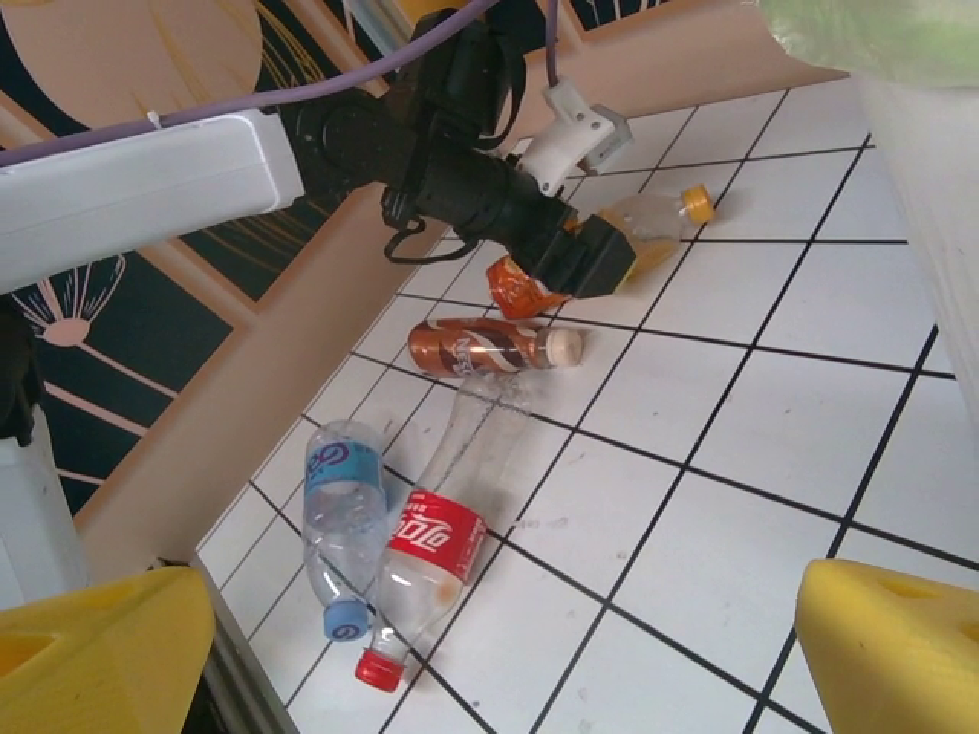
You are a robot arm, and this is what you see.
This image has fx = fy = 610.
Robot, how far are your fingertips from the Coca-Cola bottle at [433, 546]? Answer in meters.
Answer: 0.327 m
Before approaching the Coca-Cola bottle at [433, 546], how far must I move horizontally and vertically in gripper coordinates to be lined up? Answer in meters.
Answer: 0.040 m to the left, 0.213 m down
